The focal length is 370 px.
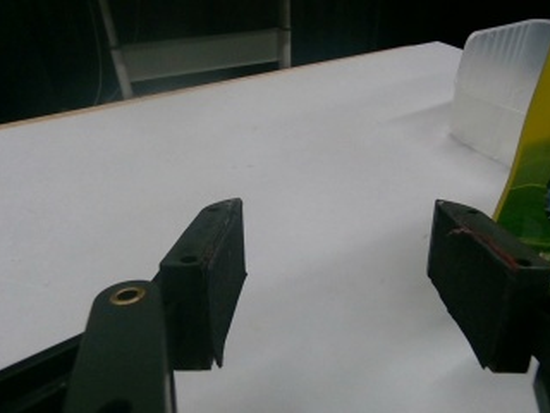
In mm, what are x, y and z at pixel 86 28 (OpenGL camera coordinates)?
(-733, 696, -1508)

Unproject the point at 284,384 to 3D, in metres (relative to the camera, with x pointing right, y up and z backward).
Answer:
(0.005, -0.085, -0.178)

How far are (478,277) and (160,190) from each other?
262 millimetres

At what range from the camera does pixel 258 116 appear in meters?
0.40

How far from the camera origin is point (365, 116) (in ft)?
1.30

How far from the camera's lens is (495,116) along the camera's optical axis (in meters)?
0.31

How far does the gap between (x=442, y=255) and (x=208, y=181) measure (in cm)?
23.8

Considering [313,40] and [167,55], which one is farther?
[313,40]

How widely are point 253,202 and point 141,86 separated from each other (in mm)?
1549

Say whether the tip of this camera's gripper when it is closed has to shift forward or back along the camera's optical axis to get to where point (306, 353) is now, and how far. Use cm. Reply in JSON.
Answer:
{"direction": "forward", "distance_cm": 7.7}

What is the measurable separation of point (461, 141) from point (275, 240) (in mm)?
222

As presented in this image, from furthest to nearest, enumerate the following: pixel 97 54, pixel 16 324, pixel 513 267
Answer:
pixel 97 54, pixel 16 324, pixel 513 267

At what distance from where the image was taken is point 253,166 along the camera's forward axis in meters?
0.33

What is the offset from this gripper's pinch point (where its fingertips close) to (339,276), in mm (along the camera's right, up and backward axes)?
(22, -35, -116)

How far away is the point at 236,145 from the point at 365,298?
19.7 cm

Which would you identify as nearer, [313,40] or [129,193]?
[129,193]

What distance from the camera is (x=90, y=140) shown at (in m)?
0.37

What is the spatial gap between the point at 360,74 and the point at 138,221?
358 mm

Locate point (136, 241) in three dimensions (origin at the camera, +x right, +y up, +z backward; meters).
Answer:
(-0.092, -0.024, -0.257)

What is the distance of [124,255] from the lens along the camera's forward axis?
0.25 metres

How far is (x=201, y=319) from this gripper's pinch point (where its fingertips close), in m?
0.05

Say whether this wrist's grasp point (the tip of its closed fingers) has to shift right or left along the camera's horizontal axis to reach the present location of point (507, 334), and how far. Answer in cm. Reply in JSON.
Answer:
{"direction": "right", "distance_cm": 2.7}

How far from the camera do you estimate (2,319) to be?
0.21 meters

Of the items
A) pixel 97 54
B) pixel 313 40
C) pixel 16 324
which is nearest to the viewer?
pixel 16 324

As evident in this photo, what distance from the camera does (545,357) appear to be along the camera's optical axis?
6.4 centimetres

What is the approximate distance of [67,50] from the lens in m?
1.55

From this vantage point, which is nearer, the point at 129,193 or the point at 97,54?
the point at 129,193
